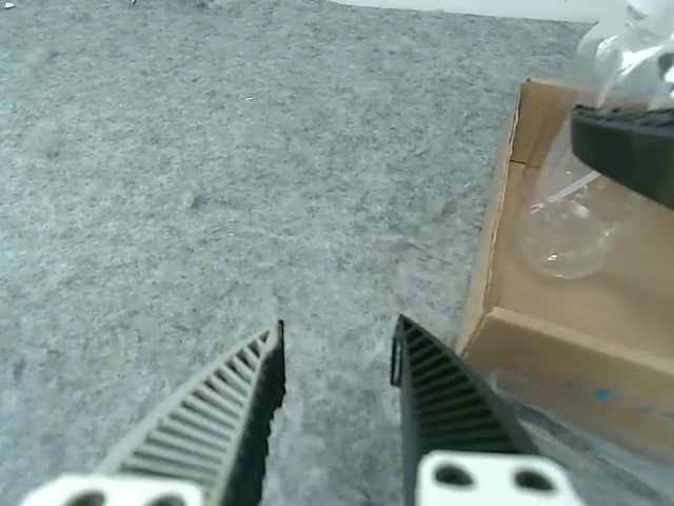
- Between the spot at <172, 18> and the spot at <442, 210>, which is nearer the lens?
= spot at <442, 210>
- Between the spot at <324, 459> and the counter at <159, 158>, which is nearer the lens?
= spot at <324, 459>
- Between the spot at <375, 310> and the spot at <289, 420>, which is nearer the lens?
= spot at <289, 420>
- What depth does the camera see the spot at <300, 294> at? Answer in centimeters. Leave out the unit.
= 24.7
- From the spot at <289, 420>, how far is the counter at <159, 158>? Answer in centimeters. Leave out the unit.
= 19.1
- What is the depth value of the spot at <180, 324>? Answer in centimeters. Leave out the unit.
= 23.3
